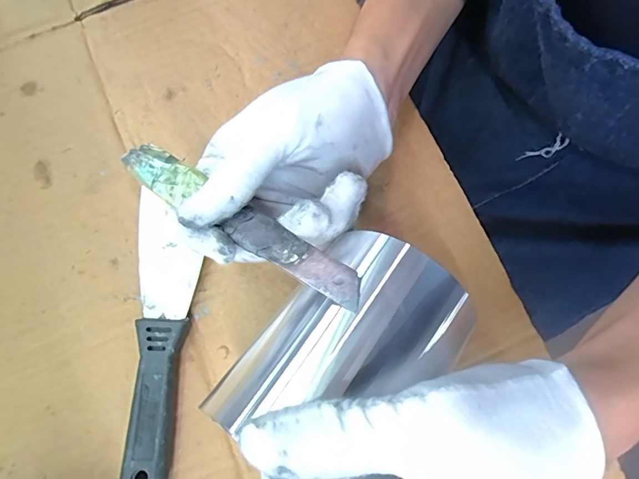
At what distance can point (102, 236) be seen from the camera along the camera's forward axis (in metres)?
0.290

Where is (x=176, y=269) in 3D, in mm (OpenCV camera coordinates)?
(-92, 19, 274)

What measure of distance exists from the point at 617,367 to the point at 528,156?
7.94 inches

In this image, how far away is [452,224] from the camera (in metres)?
0.288

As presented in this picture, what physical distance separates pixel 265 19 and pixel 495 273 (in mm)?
253

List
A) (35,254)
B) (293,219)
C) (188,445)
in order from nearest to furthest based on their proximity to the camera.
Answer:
(293,219) → (188,445) → (35,254)

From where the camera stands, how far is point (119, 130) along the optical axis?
1.021 feet

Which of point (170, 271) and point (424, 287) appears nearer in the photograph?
point (424, 287)

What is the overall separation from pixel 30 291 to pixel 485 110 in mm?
376

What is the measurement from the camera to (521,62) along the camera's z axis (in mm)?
275

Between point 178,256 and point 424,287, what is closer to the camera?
point 424,287

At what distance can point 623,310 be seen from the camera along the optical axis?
0.209 meters

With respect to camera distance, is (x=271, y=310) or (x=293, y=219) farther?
(x=271, y=310)

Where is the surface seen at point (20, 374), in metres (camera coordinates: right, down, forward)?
(-0.189, 0.085, 0.269)

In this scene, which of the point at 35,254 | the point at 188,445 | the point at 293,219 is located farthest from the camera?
the point at 35,254

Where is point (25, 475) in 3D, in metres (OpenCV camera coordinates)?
(-0.175, 0.141, 0.253)

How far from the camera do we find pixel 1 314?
0.277 metres

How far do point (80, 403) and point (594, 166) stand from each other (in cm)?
39.0

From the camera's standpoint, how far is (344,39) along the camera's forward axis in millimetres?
325

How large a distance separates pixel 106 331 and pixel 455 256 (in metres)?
0.232

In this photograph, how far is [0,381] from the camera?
0.268m

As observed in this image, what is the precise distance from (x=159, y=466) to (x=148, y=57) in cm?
28.0

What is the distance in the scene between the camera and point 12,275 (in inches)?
11.15
